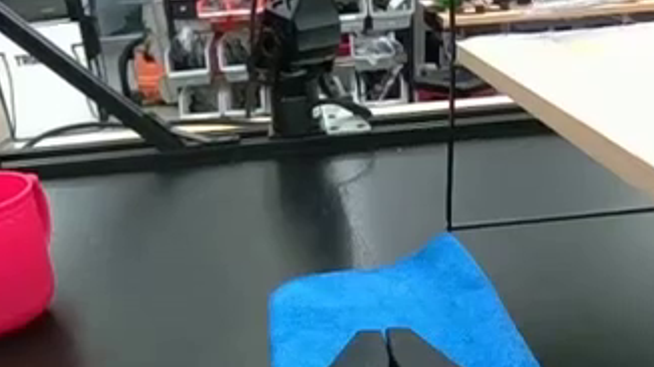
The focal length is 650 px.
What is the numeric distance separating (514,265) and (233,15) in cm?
205.2

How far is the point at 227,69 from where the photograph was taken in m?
2.362

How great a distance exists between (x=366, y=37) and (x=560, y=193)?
178.5 centimetres

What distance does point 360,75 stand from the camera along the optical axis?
2.363 meters

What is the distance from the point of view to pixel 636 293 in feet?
1.355

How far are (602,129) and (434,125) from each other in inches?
19.54

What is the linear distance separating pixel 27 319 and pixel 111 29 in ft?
11.363

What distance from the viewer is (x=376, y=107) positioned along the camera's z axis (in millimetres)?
825

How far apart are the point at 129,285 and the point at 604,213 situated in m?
0.380

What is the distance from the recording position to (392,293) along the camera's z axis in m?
0.428

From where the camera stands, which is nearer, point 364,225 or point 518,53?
point 518,53

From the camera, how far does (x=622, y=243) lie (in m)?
0.480

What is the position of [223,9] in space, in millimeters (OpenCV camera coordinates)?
(-369, -614, 2368)

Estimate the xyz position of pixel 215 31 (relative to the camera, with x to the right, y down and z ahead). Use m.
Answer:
(-0.401, -0.541, 2.383)

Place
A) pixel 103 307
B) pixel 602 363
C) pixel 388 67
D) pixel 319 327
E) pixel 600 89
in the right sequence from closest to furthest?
pixel 600 89 < pixel 602 363 < pixel 319 327 < pixel 103 307 < pixel 388 67

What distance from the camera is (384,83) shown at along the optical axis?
2369mm

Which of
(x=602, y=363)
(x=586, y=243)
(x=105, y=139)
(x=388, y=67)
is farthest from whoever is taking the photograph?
(x=388, y=67)

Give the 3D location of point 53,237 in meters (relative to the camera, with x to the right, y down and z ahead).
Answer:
(-0.242, 0.048, 0.566)

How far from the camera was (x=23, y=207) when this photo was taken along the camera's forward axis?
0.409m

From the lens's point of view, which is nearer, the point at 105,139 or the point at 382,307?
the point at 382,307

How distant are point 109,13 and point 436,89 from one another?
1.879 meters

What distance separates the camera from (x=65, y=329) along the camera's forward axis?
16.55 inches

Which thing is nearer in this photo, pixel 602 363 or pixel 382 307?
pixel 602 363
